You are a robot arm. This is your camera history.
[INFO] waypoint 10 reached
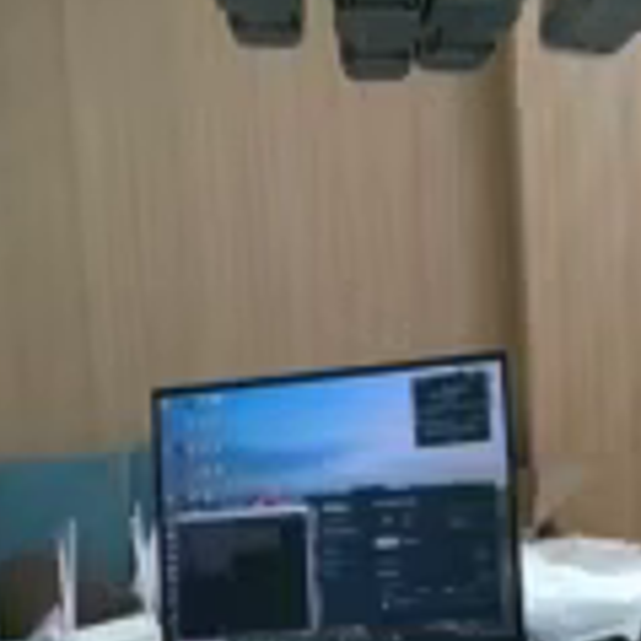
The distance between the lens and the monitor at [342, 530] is 1.09 m.
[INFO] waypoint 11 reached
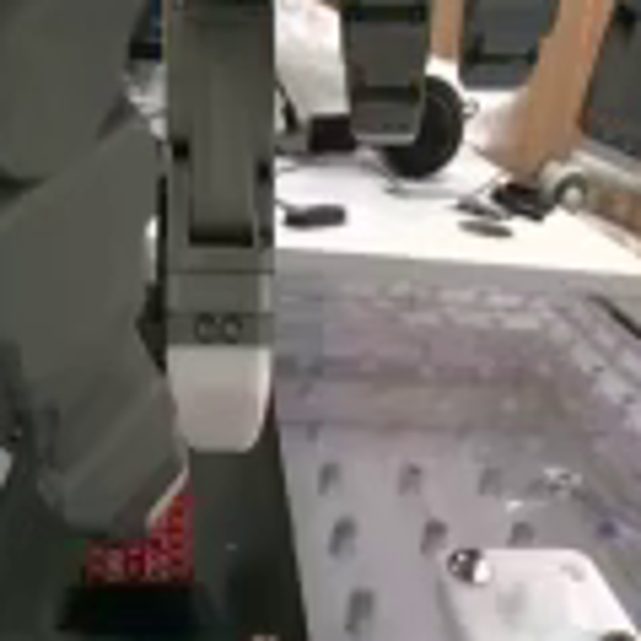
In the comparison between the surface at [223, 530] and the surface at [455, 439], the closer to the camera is the surface at [223, 530].
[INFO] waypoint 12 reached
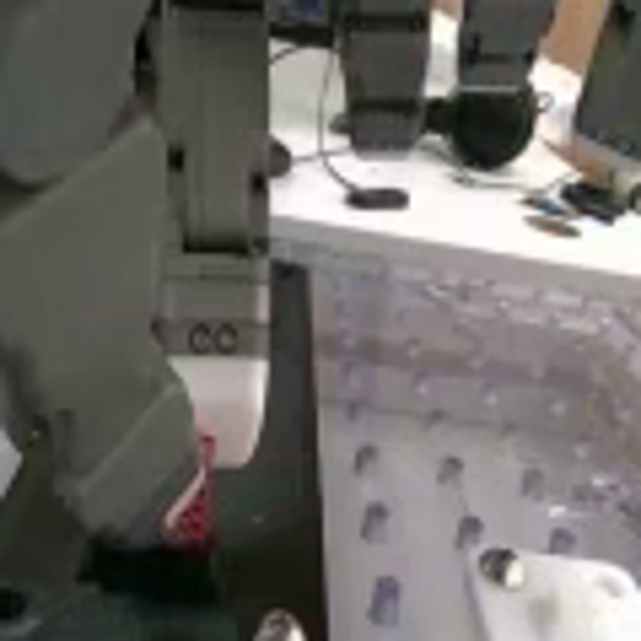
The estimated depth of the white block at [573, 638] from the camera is 0.15 m.
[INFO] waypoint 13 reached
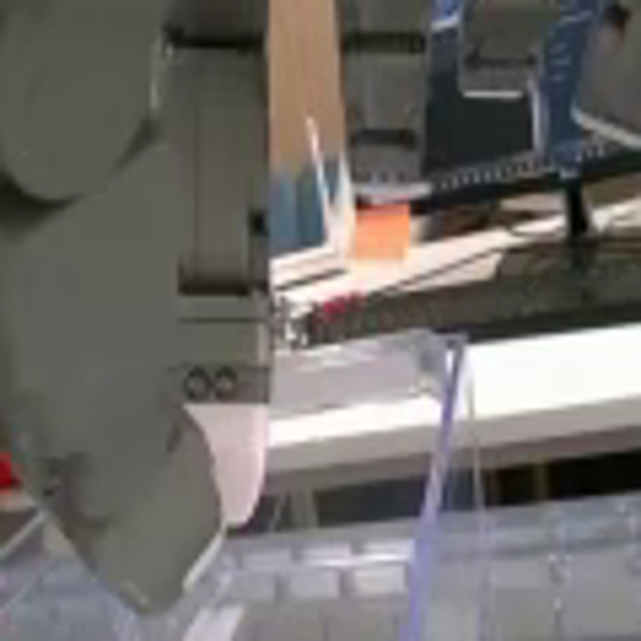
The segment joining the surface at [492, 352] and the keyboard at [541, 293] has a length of 0.11 m.
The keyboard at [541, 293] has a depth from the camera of 0.77 m.
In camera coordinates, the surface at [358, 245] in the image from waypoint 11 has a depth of 0.68 m.
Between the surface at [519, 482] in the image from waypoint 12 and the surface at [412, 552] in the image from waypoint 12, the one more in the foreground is the surface at [412, 552] in the image from waypoint 12.
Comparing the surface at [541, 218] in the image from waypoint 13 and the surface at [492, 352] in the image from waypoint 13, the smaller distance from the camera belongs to the surface at [492, 352] in the image from waypoint 13.
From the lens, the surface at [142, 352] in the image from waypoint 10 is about 2.89 m away.
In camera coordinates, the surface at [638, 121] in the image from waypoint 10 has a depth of 2.48 m.
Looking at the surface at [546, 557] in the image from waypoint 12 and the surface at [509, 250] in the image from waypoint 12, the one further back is the surface at [509, 250] in the image from waypoint 12.
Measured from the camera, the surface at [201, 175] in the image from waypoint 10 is 2.84 m away.
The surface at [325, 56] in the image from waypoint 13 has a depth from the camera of 2.69 m.
